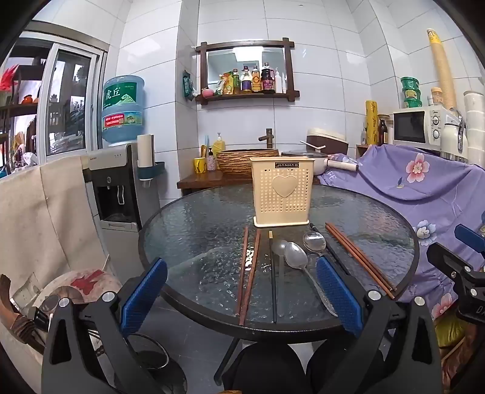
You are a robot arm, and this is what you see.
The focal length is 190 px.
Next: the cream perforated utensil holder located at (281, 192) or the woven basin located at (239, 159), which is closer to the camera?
the cream perforated utensil holder
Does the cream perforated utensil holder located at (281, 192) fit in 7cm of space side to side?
nope
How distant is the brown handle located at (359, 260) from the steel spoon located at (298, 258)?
11.5cm
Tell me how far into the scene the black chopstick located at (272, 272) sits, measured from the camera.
27.2cm
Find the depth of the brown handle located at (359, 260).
26.5cm
